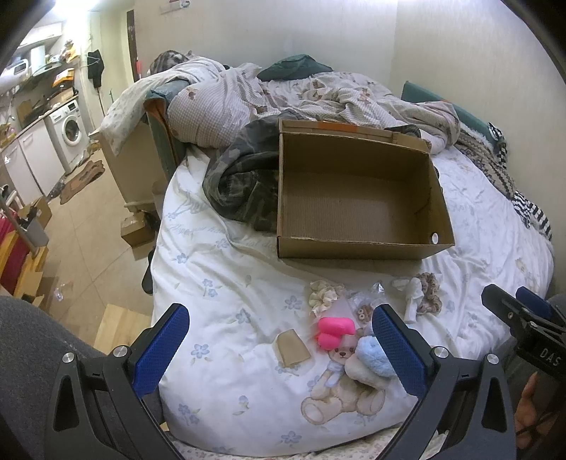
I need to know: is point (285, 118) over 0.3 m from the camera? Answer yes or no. Yes.
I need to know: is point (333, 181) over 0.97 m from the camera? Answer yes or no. No.
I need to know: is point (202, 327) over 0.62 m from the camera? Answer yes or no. No.
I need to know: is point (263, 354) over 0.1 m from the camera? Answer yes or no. Yes.
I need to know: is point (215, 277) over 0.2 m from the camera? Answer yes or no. Yes.
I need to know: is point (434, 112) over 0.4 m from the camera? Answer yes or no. Yes.
